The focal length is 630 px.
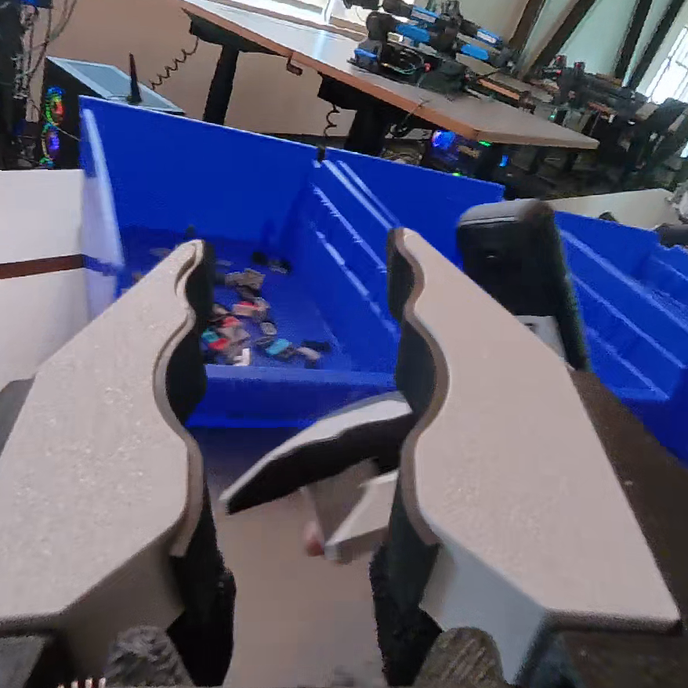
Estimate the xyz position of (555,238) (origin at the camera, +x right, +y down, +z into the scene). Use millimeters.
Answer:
(90, -47, 278)

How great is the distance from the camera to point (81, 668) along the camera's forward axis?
0.066 m

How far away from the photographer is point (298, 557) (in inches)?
12.49

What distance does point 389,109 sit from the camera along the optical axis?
202.3 cm

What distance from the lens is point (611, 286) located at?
21.68 inches

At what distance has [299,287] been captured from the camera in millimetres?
558

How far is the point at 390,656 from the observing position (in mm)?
284

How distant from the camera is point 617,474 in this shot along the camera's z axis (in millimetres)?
81

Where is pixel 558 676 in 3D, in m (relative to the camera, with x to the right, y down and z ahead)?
(0.020, 0.032, 0.064)

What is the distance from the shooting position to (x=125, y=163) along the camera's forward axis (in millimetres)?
516

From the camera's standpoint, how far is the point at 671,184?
16.230 feet
